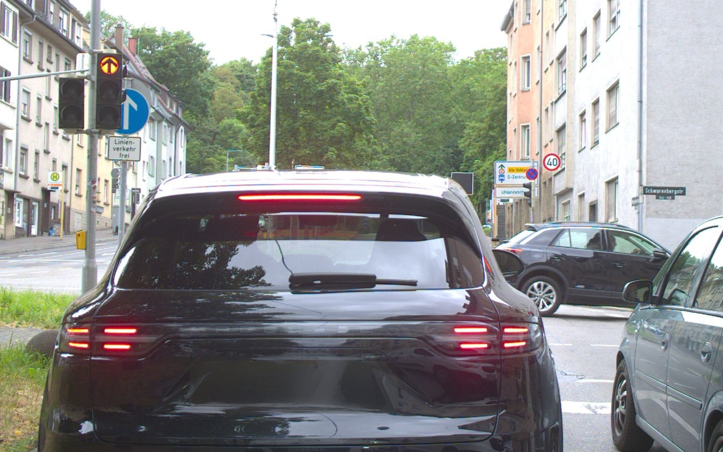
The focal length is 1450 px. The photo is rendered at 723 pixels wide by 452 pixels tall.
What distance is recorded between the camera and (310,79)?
61.0 metres

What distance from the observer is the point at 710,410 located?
7069mm

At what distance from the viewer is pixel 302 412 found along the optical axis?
4.85 m

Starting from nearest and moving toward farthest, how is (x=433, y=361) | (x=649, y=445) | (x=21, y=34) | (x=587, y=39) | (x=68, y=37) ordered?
(x=433, y=361) < (x=649, y=445) < (x=587, y=39) < (x=21, y=34) < (x=68, y=37)

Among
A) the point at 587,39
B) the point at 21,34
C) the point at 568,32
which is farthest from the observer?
the point at 21,34

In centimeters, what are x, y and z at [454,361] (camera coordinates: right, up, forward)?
(31, -45, 489)

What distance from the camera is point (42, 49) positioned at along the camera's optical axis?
75646 mm

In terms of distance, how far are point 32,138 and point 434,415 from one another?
231 feet

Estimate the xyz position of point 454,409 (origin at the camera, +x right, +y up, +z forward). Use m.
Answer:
(0.31, -0.61, 4.89)

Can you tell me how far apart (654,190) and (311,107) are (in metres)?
29.0

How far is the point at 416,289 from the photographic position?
16.3ft

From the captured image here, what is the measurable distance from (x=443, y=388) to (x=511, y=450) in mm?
311

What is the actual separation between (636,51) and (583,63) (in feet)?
33.8

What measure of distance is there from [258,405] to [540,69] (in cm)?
6115

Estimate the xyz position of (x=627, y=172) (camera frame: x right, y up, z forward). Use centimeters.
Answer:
(752, 149, 4105)

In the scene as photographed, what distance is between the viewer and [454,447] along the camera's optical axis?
15.9ft

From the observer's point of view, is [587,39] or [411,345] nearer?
[411,345]

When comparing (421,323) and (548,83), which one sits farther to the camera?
(548,83)

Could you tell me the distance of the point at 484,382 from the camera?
16.4 ft

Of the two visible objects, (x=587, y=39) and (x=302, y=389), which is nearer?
(x=302, y=389)

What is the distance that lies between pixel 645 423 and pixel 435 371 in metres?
4.45

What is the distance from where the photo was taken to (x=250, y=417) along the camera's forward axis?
4912 millimetres

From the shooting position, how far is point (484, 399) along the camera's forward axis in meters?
4.98
